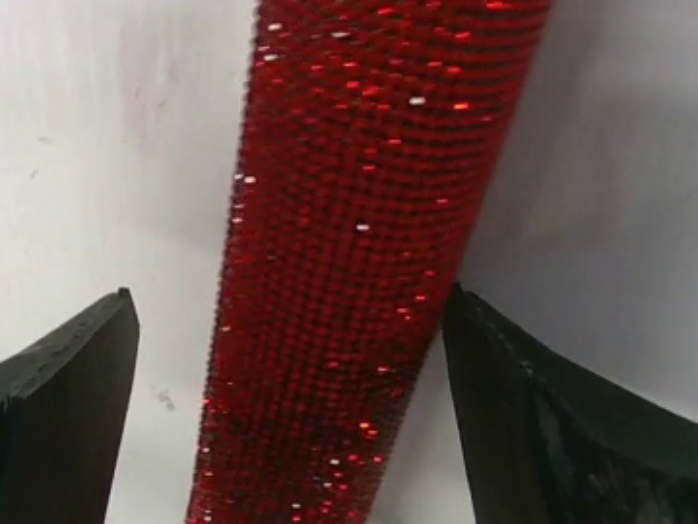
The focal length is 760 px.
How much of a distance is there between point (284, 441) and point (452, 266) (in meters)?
0.04

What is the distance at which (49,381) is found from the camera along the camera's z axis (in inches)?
3.83

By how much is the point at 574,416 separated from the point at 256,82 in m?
0.06

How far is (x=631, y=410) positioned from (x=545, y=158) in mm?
53

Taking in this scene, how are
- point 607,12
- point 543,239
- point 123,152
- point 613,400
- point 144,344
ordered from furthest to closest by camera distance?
point 144,344, point 123,152, point 543,239, point 607,12, point 613,400

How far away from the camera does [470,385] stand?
0.393ft

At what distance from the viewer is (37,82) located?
16.5cm

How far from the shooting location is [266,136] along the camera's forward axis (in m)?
0.10

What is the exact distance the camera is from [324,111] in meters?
0.10

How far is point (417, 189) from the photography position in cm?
10.1

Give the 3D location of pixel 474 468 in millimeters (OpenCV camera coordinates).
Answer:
(19, 32, 120)

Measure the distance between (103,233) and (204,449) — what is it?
2.41 inches

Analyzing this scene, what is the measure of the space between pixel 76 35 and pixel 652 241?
119 mm

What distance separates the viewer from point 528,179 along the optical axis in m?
0.13

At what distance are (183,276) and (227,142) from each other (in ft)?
0.13

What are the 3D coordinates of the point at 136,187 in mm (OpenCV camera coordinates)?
(-48, -17, 169)

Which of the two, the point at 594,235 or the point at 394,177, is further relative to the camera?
the point at 594,235

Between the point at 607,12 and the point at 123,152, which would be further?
the point at 123,152

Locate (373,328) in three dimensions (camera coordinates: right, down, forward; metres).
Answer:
(0.004, 0.010, 0.118)

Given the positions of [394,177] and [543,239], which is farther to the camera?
[543,239]

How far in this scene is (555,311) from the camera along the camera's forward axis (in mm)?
144

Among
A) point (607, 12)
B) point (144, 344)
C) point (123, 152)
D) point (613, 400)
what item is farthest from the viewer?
point (144, 344)

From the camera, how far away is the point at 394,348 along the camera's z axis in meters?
0.12
